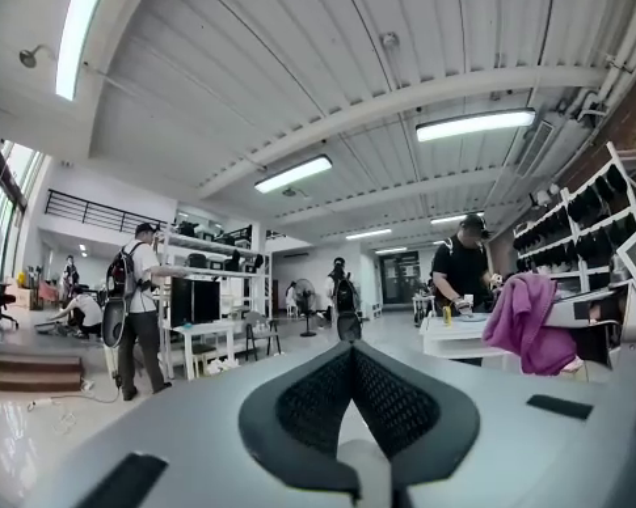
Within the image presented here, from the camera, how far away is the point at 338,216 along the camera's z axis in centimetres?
479.2

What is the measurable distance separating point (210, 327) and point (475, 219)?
9.502 ft

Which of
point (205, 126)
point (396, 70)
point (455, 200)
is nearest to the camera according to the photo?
point (396, 70)

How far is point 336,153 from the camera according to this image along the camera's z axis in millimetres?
2521

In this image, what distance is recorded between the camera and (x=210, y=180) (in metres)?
3.08

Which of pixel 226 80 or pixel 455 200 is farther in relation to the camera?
pixel 455 200

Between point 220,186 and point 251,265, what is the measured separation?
4.966 feet

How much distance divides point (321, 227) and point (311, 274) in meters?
1.47

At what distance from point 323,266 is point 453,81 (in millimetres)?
5193

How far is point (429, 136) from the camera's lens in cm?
156.4

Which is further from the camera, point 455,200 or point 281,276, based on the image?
point 281,276

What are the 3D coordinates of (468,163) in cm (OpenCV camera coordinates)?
(233.8, -144.0, 238.5)

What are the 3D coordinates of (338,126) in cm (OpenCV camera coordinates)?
(18.3, -130.9, 179.5)

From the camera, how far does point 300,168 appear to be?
7.363ft

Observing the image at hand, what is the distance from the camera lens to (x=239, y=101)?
64.90 inches

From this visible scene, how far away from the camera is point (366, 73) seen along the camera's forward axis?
4.359 ft

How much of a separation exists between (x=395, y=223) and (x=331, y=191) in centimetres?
242.5

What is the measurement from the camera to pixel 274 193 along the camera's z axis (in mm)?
3606

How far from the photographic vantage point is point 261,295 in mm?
4025

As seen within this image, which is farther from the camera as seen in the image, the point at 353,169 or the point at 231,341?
the point at 353,169

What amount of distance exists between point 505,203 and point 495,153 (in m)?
2.51

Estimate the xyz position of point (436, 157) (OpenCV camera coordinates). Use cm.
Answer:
(170.3, -142.5, 239.4)

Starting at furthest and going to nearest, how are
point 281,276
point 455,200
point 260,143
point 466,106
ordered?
1. point 281,276
2. point 455,200
3. point 260,143
4. point 466,106
